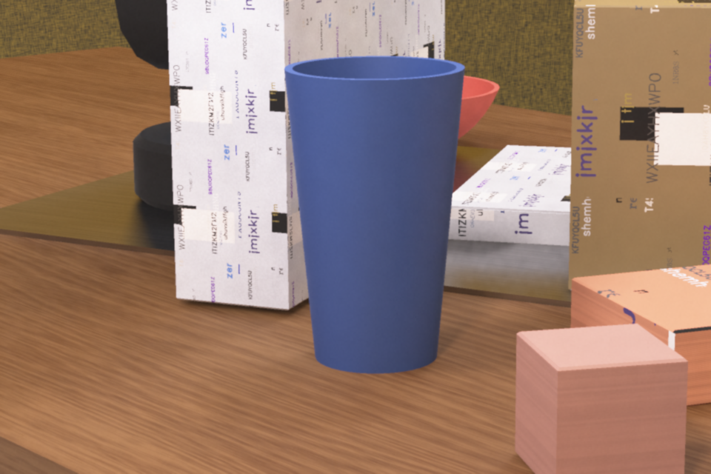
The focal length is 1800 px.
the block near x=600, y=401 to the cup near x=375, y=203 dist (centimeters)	14.1
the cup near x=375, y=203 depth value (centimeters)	64.9
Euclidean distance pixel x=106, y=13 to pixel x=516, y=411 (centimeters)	293.3
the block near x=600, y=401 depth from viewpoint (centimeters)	54.0
